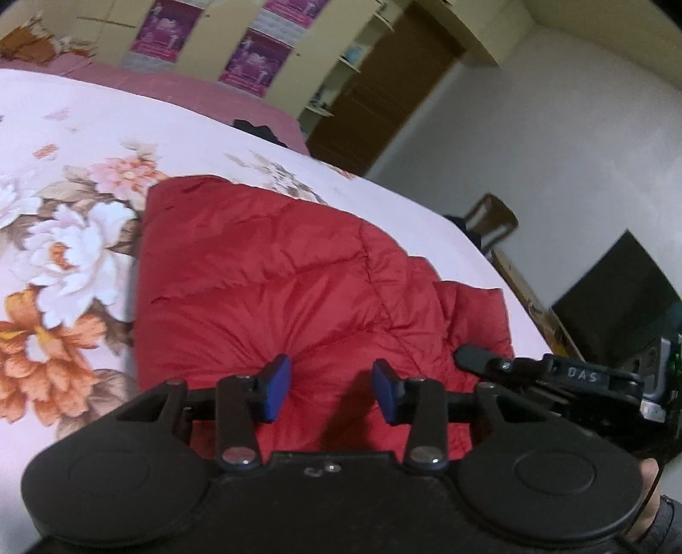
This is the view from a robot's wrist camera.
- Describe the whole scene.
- A folded red padded garment lies on a white surface with a floral pattern, with a black gripper in front of it. Behind are cream cabinets with purple posters, a brown door and a plain pale wall. A dark screen and part of a brown chair are on the right, and the view is tilted.
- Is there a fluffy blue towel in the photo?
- No, there isn't.
- Along the viewing direction, how far away is the surface at x=268, y=159?
- 0.52m
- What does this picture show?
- A black gripper with blue-tipped jaws is facing a folded red padded garment lying on a floral-patterned surface.
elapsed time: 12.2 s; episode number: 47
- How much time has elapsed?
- 12.2 s
- Figure out whether the point @ x=170, y=85 or the surface at x=419, y=134 is nearer the camera.
- The point @ x=170, y=85
